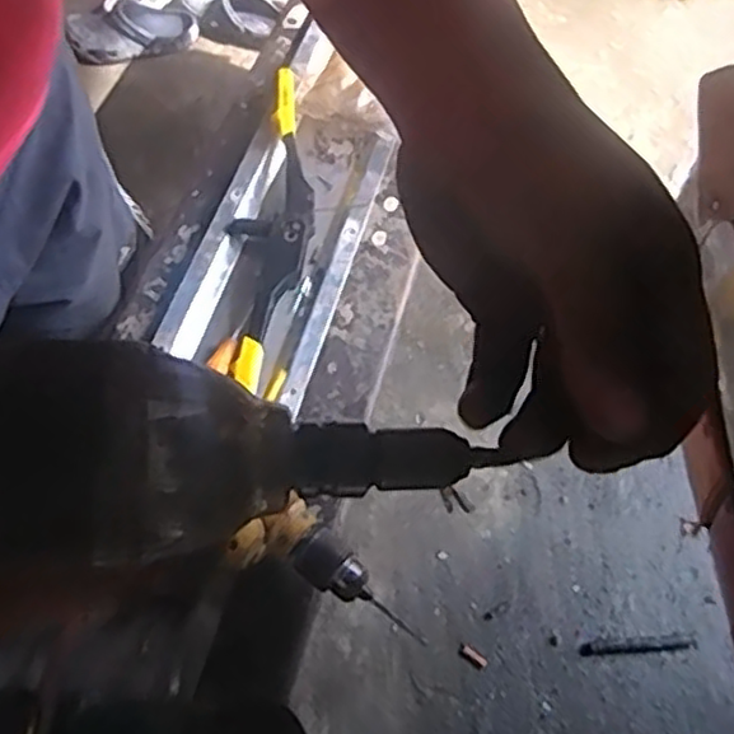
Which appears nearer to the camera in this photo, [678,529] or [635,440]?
[635,440]

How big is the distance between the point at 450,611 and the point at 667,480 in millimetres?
411

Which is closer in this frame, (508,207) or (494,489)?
(508,207)

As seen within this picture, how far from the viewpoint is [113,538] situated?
208 mm

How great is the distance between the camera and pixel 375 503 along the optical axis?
1.253 m

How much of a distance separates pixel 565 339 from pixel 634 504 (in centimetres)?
110.8

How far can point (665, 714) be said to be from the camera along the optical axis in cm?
113.9

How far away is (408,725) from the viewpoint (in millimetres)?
1129

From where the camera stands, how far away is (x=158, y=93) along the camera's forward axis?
62.37 inches

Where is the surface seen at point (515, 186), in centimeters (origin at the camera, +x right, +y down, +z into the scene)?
(4.9, -5.9, 25.6)

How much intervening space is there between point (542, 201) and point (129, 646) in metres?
0.586

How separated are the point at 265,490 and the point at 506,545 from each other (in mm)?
1068

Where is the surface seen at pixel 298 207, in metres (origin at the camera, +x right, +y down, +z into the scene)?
(-0.072, -0.170, 0.845)

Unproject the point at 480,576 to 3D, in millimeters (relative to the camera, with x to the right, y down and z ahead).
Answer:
(169, 303, 1220)

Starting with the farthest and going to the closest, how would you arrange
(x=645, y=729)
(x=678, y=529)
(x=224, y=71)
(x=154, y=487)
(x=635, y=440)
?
(x=224, y=71) > (x=678, y=529) > (x=645, y=729) > (x=635, y=440) > (x=154, y=487)

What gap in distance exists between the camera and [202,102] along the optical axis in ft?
5.184

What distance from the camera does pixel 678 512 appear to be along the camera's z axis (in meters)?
1.279

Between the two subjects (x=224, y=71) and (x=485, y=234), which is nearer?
(x=485, y=234)

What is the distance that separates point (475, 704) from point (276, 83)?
85.3cm

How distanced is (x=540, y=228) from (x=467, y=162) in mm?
35

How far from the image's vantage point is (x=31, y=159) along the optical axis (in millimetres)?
615

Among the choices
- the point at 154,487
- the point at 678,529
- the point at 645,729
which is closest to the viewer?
the point at 154,487

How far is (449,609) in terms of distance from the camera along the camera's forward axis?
1195 millimetres
